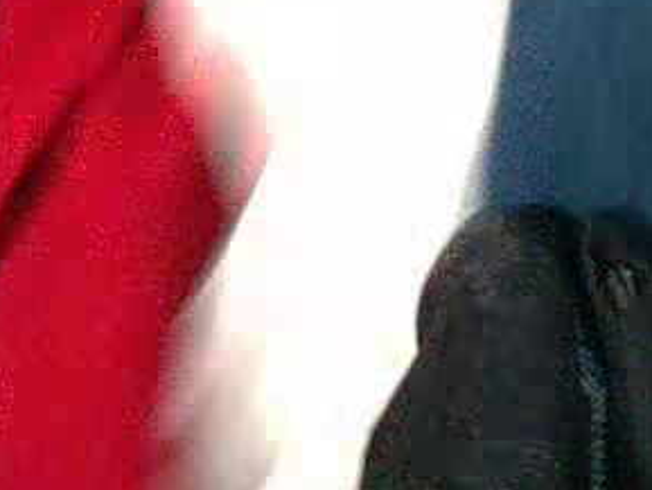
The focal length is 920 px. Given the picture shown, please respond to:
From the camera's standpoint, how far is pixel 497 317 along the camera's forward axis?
2.68 inches

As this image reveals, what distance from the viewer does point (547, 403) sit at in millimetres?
61

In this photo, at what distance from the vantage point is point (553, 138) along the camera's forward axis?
0.343 ft

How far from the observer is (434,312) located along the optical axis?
0.072 meters

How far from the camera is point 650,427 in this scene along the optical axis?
2.28 inches

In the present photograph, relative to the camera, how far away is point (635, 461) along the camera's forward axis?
5.7cm
